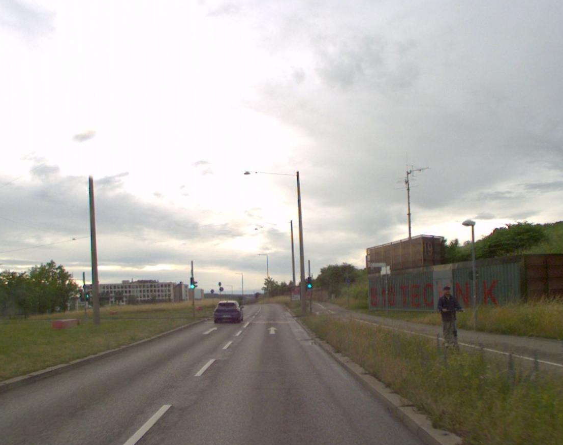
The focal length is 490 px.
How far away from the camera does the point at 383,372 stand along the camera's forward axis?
8576 millimetres

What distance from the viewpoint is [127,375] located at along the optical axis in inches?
388

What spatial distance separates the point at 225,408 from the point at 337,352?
681 cm

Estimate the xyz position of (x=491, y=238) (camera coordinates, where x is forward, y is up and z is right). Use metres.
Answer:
(37.03, -1.30, 15.07)

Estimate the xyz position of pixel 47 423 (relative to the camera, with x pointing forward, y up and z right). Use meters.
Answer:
(5.68, -2.46, -2.94)

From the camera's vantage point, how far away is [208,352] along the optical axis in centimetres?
1417

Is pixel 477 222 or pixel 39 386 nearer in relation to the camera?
pixel 39 386

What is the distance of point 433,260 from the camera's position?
3557 cm

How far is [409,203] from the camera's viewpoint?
42.0m

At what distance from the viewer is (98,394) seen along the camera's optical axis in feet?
25.1

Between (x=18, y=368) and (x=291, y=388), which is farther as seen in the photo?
(x=18, y=368)

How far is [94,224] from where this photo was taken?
29880 millimetres

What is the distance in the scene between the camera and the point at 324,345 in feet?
51.6

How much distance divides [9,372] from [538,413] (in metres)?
9.18

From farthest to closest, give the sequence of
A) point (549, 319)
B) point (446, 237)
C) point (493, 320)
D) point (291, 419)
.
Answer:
point (446, 237) → point (493, 320) → point (549, 319) → point (291, 419)

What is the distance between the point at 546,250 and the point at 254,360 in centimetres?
2601

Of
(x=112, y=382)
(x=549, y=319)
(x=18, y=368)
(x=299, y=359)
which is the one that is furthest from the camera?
(x=549, y=319)

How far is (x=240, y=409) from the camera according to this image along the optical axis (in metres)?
6.69

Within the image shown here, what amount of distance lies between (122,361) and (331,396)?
265 inches

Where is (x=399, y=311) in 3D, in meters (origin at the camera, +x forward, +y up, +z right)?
(34.01, -6.09, 8.01)

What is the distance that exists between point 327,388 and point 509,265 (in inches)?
837

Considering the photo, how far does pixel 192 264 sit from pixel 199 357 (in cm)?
2411

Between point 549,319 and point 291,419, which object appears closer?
point 291,419
